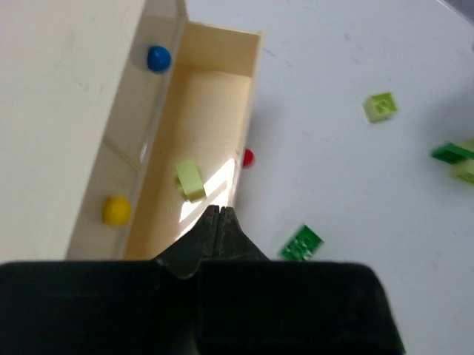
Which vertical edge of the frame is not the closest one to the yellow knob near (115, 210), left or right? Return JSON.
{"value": "right"}
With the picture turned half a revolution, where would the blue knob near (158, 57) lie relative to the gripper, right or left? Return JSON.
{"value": "right"}
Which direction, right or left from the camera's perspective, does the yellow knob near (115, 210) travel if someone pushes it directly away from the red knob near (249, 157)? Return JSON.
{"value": "left"}
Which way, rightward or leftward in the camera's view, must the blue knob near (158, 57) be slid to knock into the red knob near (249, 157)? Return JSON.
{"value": "rightward"}
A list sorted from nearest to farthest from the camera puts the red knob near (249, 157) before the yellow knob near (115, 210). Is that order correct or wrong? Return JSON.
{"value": "wrong"}
